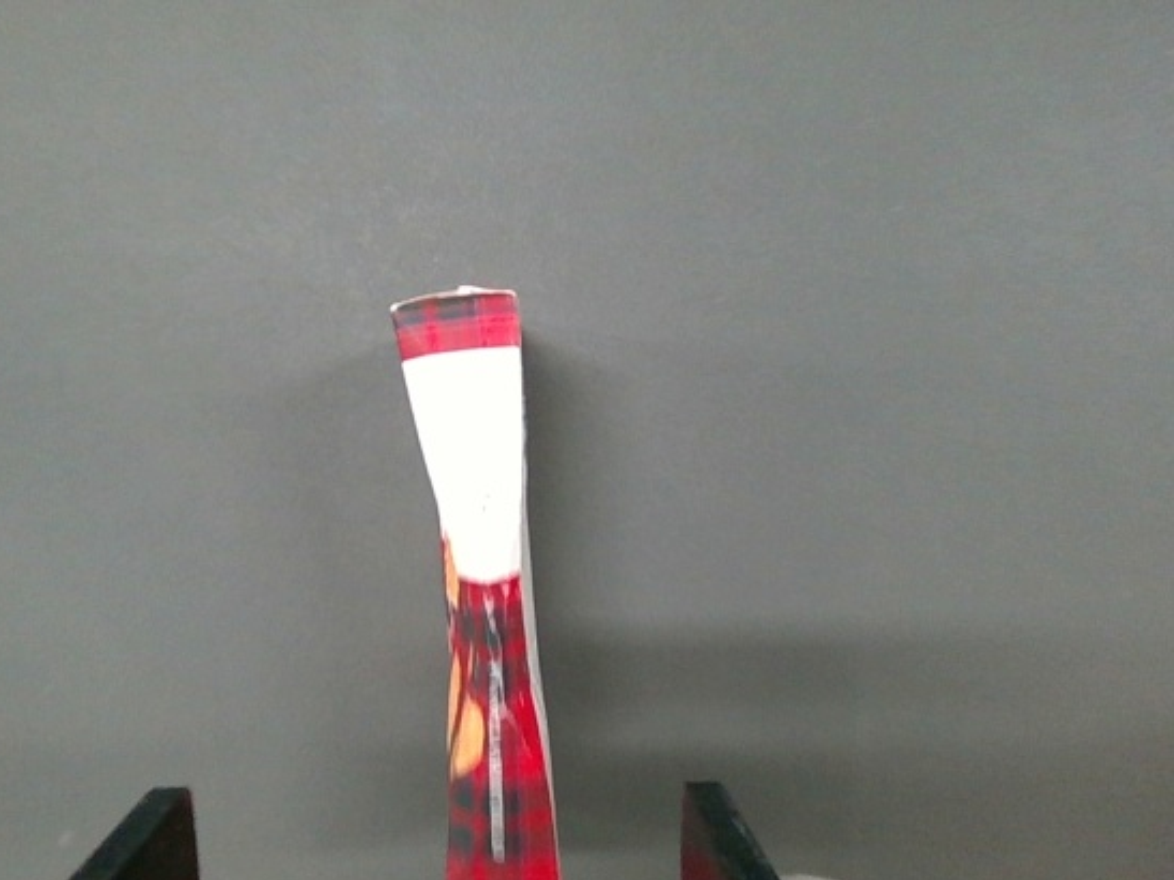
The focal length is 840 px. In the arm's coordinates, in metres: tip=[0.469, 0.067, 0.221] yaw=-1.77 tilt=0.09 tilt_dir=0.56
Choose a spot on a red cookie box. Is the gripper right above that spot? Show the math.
Red cookie box: at (479, 619)
Where the gripper would land: (477, 645)
Error right in the picture ≈ 0.001 m
Error up in the picture ≈ 0.008 m
Picture right, in the arm's axes = (cos(yaw), sin(yaw)) = (cos(-1.77), sin(-1.77)) = (-0.198, -0.980)
Picture up, in the arm's axes = (-sin(yaw), cos(yaw)) = (0.980, -0.198)
Move = error right × picture right + error up × picture up = 0.001 × (-0.198, -0.980) + 0.008 × (0.980, -0.198) = (0.008, -0.003) m
New position = tip + move = (0.469, 0.067) + (0.008, -0.003) = (0.477, 0.064) m
Length of the move = √(0.008² + (-0.003)²) = 0.009 m
Lined up (within 0.02 m)? 0.009 < 0.02, so yes
